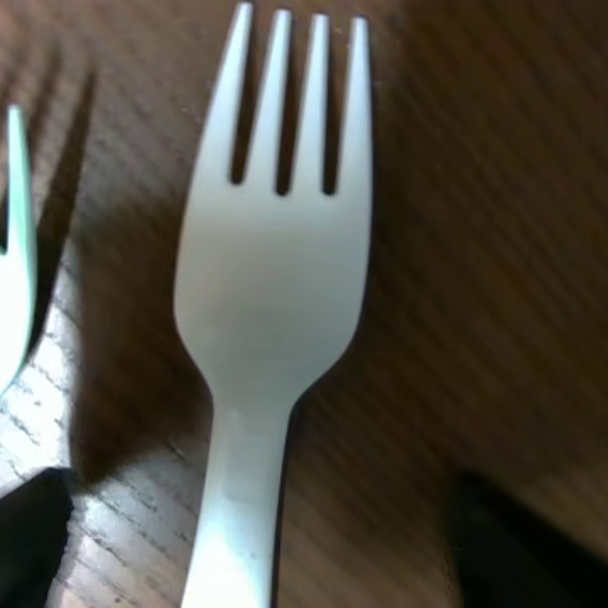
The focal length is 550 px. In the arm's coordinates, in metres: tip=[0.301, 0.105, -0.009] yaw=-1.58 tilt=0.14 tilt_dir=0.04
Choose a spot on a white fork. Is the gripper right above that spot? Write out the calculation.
White fork: at (272, 259)
Going straight down, the gripper lands at: (247, 495)
Gap right in the picture ≈ 0.003 m
Gap up in the picture ≈ 0.044 m
Picture right, in the arm's axes = (cos(yaw), sin(yaw)) = (cos(-1.58), sin(-1.58)) = (-0.009, -1.000)
Picture up, in the arm's axes = (-sin(yaw), cos(yaw)) = (1.000, -0.009)
Move = gap right · picture right + gap up · picture up = 0.003 · (-0.009, -1.000) + 0.044 · (1.000, -0.009) = (0.044, -0.003) m
Target = tip + move = (0.301, 0.105) + (0.044, -0.003) = (0.345, 0.102) m
Length of the move = √(0.044² + (-0.003)²) = 0.044 m
Lined up (within 0.02 m)? 0.044 ≥ 0.02, so no
